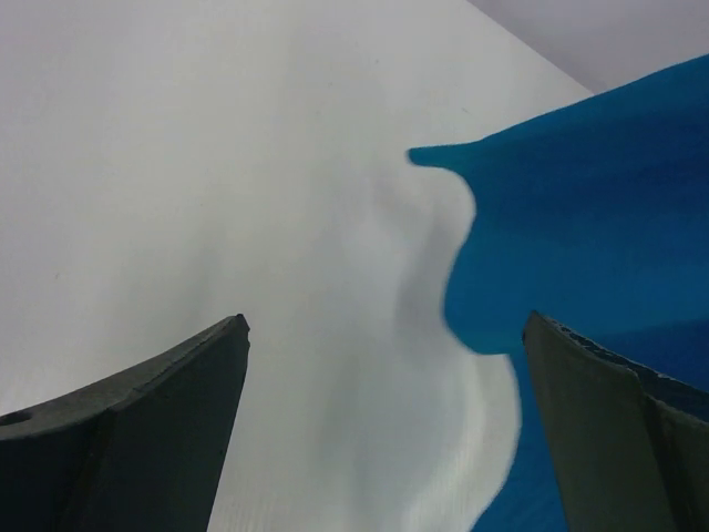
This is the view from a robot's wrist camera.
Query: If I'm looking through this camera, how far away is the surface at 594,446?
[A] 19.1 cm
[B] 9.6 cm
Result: B
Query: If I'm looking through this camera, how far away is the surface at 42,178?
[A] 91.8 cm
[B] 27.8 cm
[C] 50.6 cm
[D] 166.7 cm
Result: B
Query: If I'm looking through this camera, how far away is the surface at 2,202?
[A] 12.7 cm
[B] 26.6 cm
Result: B
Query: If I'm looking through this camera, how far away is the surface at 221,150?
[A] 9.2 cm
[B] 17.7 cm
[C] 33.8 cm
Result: C
